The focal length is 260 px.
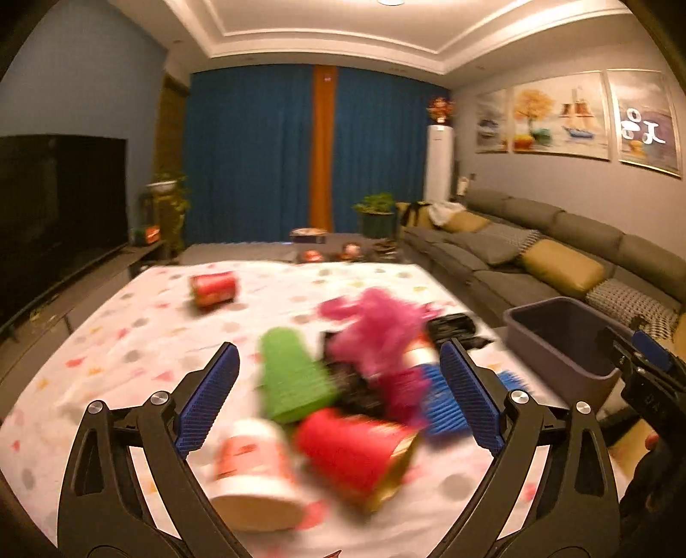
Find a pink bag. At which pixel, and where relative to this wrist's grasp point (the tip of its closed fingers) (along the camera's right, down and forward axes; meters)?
(377,330), offset (0.037, 0.020, 0.115)

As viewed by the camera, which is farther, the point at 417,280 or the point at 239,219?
the point at 239,219

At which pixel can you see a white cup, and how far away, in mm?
(252, 472), 125 mm

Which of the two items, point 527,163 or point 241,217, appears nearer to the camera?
point 527,163

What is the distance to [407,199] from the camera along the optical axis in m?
3.38

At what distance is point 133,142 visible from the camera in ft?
4.97

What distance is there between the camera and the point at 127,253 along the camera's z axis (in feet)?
4.81

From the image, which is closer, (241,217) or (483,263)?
(483,263)

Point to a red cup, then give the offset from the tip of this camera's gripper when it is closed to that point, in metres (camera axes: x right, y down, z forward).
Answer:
(350,451), offset (0.008, 0.093, 0.026)

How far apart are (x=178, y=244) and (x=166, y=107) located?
65.75 inches

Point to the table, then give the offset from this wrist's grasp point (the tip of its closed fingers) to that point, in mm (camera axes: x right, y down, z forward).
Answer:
(128,318), offset (-394, 49, 232)

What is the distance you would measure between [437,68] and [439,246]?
2.48m

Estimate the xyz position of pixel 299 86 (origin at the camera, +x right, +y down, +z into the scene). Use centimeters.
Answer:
(-51.4, -235.5, 267.1)

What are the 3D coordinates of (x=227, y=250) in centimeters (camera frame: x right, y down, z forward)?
(-133.8, -26.5, 290.3)

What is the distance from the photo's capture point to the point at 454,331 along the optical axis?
31.5 cm

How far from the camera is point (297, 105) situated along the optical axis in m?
2.76

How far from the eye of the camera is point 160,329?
1.154ft

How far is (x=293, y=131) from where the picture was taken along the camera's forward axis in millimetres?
2871

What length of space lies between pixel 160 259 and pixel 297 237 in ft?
3.96

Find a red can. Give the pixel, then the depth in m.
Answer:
(212,289), 0.423 m

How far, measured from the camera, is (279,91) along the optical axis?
2651 mm

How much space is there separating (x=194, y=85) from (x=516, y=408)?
395.3cm
